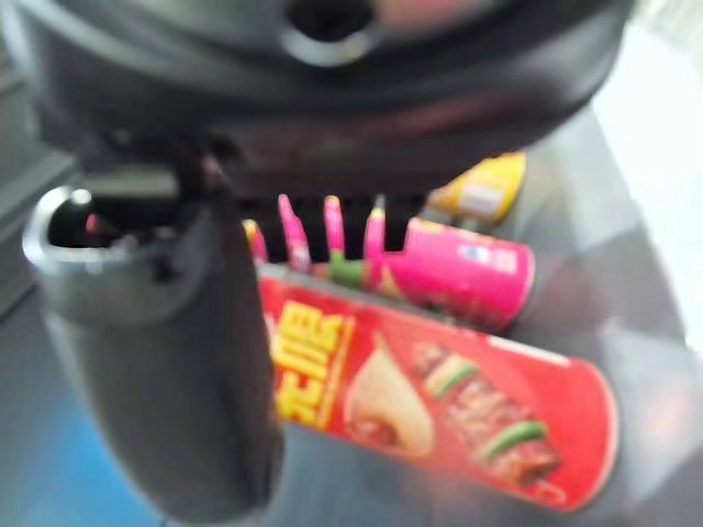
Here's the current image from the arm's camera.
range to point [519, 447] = 5.4 in
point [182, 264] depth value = 2.5 in
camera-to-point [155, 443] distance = 3.2 in
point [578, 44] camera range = 1.8 in
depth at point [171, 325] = 2.6 in
